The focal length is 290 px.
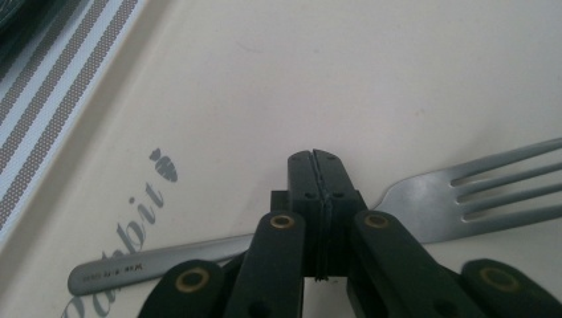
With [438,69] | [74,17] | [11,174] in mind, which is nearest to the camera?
[438,69]

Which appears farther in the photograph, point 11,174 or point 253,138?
point 11,174

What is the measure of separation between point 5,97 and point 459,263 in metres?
0.249

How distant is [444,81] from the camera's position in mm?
113

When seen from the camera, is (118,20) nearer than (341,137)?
No

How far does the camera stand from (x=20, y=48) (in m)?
0.183

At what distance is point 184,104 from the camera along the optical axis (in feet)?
0.456

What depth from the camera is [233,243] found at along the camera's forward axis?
0.104 metres

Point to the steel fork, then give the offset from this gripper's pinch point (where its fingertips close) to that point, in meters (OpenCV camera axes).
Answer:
(424, 204), offset (0.041, 0.009, -0.011)

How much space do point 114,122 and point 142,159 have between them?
29 mm

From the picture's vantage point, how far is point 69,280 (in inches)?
4.94

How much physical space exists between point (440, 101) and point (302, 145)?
56mm

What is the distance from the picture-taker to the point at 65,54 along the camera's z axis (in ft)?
0.563

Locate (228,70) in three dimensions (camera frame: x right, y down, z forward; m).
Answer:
(-0.026, -0.042, 0.138)

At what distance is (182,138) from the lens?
0.438 feet

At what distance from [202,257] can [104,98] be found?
95 millimetres

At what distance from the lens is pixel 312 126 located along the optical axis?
0.121 m

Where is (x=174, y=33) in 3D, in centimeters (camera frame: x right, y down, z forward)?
(-5.8, -6.7, 15.3)
